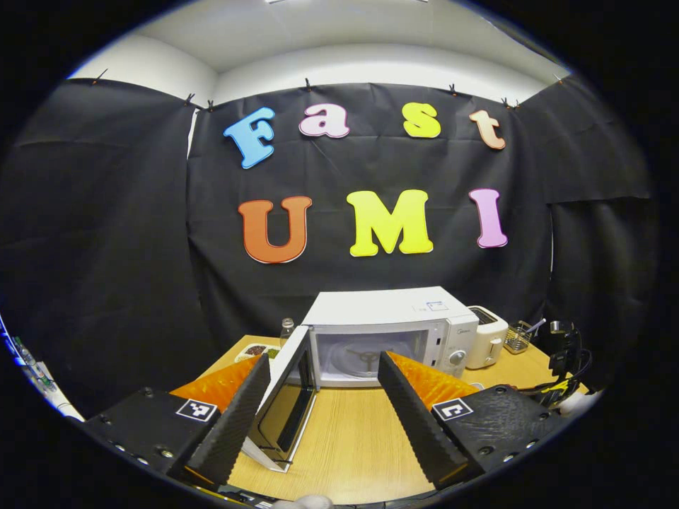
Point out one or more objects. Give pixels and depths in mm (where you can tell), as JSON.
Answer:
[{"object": "small sectioned plate", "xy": [260, 350]}, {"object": "wooden table", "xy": [359, 452]}, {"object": "microwave oven", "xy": [392, 329], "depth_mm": 434}, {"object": "bottle", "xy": [286, 329], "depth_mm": 543}, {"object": "toaster", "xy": [486, 326], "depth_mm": 490}, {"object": "wire holder", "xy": [520, 337]}]

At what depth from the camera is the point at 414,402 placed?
7.9 centimetres

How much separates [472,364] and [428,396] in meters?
0.606

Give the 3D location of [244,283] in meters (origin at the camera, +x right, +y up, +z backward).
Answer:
(-0.390, -0.133, -0.863)

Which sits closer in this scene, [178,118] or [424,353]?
[424,353]

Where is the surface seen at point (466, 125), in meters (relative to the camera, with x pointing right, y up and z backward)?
(0.637, 0.724, -0.812)

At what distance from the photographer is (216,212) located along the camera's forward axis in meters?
0.845

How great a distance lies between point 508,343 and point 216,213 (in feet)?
4.142

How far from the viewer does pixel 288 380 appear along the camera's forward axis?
0.305 meters

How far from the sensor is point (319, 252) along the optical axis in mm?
874

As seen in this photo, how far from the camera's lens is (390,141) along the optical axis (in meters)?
0.840

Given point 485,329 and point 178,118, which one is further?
point 178,118

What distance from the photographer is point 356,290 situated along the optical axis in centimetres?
87.4

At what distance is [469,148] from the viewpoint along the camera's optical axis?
2.671ft

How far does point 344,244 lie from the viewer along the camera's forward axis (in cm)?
87.6

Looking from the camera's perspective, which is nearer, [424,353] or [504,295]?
[424,353]

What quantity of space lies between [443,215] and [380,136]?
1.513 feet

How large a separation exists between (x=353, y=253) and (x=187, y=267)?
707 mm
